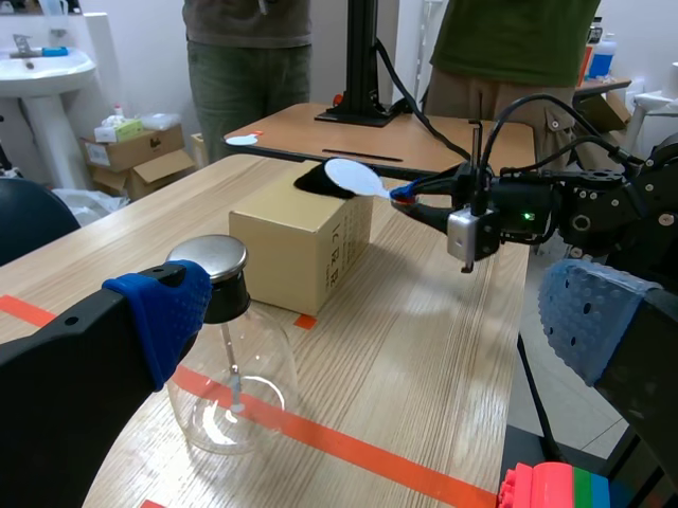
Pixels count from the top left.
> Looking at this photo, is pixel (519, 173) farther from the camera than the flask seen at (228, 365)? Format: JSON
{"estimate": true}
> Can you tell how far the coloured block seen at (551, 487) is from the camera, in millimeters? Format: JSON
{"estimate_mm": 249}
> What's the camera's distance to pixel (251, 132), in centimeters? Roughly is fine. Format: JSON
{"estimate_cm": 96}
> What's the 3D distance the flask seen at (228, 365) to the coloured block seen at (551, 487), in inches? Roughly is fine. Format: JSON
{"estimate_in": 8}
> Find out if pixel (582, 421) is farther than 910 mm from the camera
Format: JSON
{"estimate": true}
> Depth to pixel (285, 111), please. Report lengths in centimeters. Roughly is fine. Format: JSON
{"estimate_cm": 113}
